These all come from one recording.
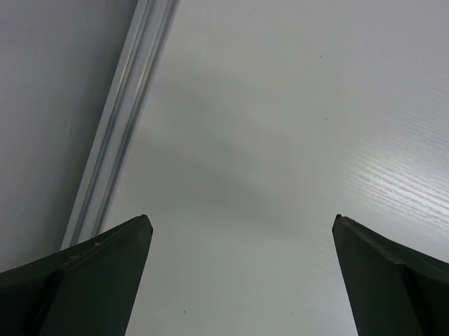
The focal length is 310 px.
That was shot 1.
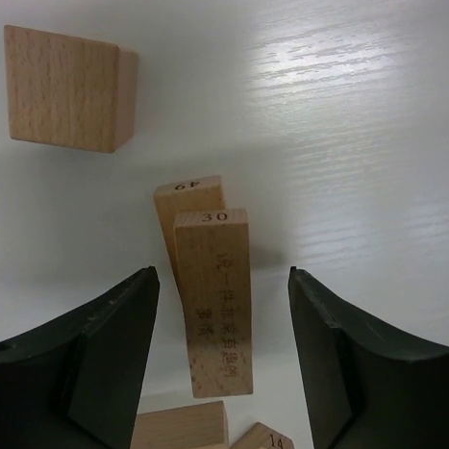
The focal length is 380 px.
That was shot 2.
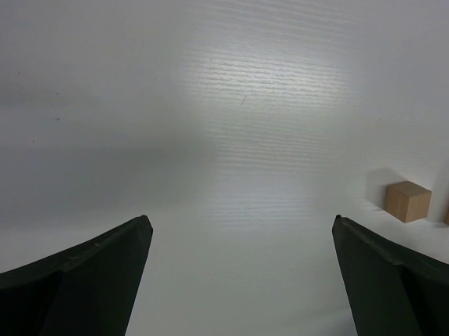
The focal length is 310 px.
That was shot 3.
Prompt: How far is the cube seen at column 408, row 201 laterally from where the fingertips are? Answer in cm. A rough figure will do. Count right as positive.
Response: 16

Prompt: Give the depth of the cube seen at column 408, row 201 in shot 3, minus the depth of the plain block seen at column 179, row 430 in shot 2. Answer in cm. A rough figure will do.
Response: 12

